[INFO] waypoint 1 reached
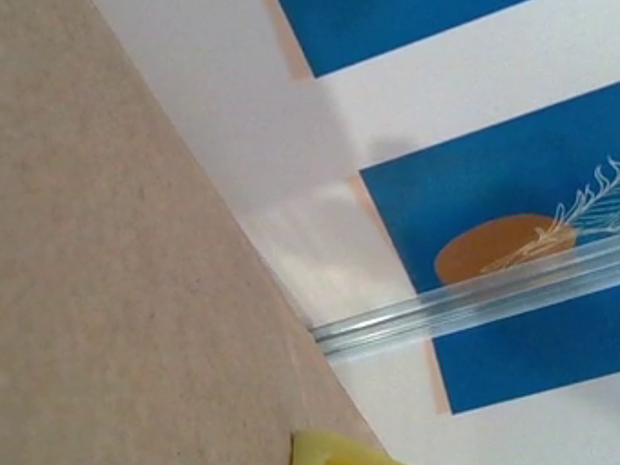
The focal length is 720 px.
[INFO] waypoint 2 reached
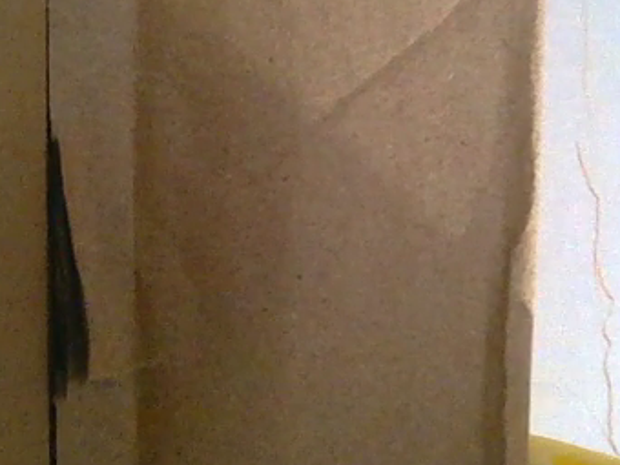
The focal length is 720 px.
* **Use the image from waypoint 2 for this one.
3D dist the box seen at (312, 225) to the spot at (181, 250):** 1.4 cm.
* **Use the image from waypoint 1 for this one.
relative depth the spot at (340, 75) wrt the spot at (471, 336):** -28.5 cm.
